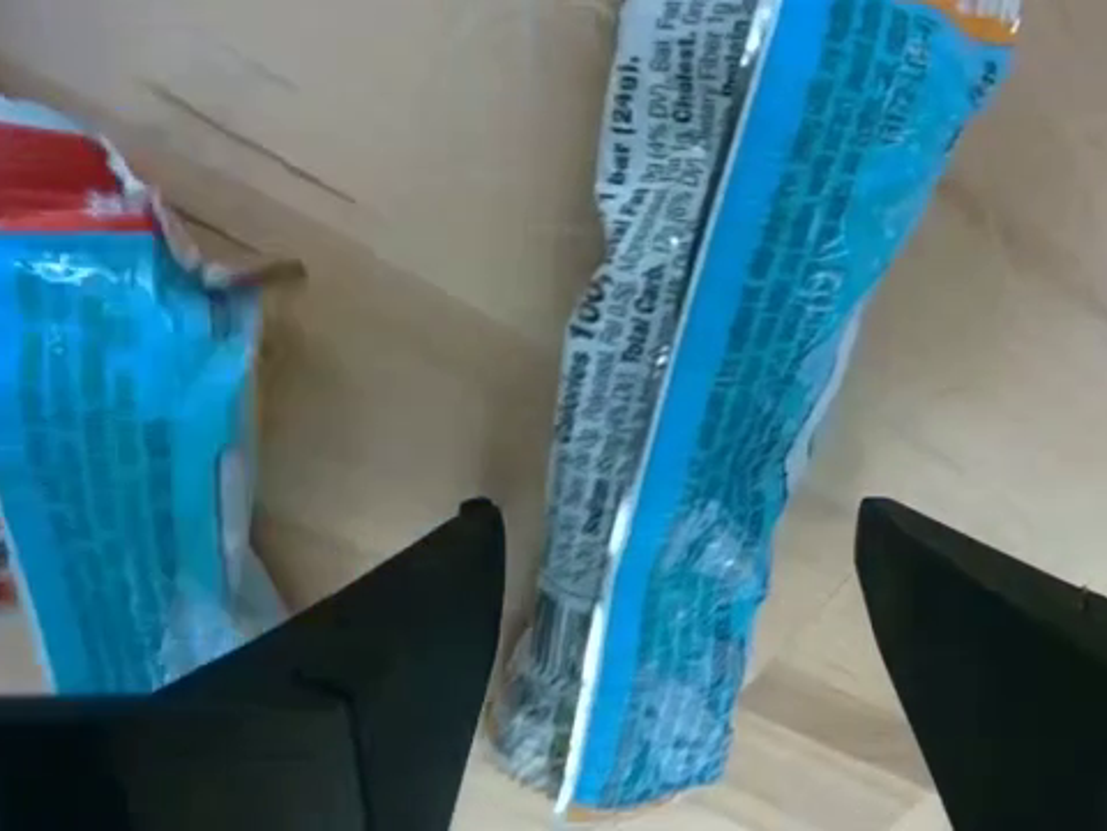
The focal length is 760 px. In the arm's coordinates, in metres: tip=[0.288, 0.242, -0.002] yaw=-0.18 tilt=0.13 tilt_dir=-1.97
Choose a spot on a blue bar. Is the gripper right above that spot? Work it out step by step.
Blue bar: at (716, 395)
Where the gripper would land: (699, 539)
Error right in the picture ≈ -0.001 m
Error up in the picture ≈ 0.031 m
Picture right, in the arm's axes = (cos(yaw), sin(yaw)) = (cos(-0.18), sin(-0.18)) = (0.984, -0.179)
Picture up, in the arm's axes = (-sin(yaw), cos(yaw)) = (0.179, 0.984)
Move = error right · picture right + error up · picture up = -0.001 · (0.984, -0.179) + 0.031 · (0.179, 0.984) = (0.005, 0.031) m
Goal = tip + move = (0.288, 0.242) + (0.005, 0.031) = (0.293, 0.273) m
Length of the move = √(0.005² + 0.031²) = 0.031 m
Lined up (within 0.02 m)? 0.031 ≥ 0.02, so no
